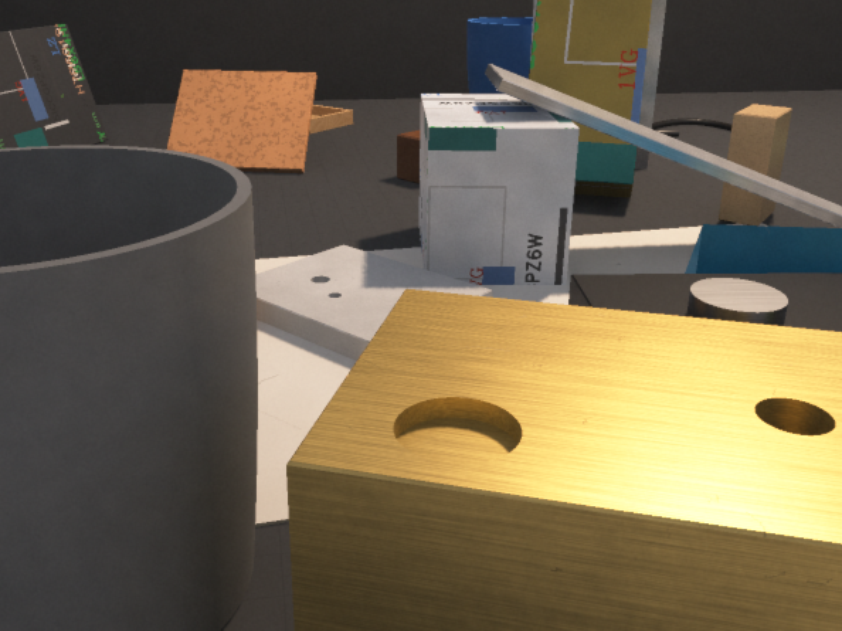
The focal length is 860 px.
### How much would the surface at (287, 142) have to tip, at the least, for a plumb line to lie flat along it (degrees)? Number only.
46

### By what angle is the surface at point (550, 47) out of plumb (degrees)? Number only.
26

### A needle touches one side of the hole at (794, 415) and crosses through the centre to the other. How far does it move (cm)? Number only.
1.2

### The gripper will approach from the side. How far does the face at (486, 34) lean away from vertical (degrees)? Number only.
1

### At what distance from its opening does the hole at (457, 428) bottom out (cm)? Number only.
0.4

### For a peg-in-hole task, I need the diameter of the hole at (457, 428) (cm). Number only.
2.0

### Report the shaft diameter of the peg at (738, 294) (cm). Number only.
2.6

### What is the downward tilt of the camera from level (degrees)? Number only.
23

